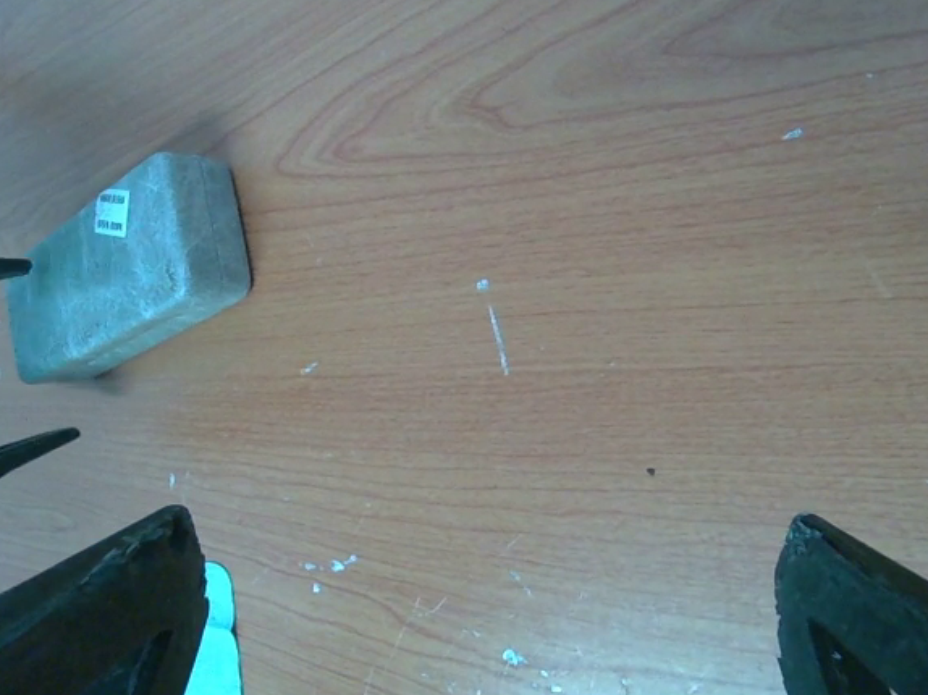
How far must you still advance to be level with the white barcode sticker located at (112, 204)? Measure in centimeters. Tell me briefly.
About 19.7 centimeters.

how far is the white barcode sticker located at (112, 204) off the gripper centerline, left or right? Measure in centimeters. Answer in a sentence.
My estimate is 16.6 centimeters left.

